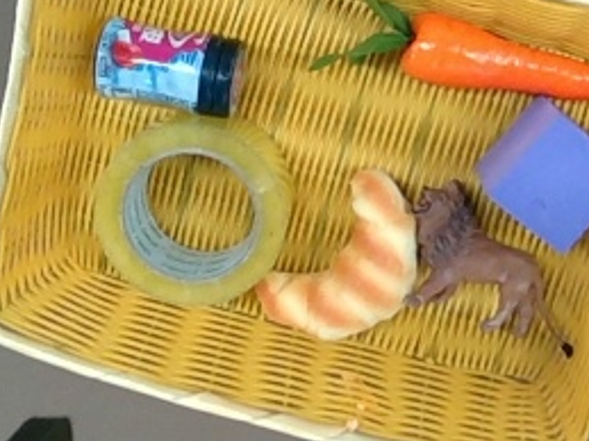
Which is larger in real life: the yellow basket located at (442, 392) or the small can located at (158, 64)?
The yellow basket
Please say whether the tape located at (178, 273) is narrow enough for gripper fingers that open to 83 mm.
No
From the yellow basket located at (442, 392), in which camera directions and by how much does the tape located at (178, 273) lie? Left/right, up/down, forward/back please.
Left by 159 mm, up by 81 mm, back by 33 mm
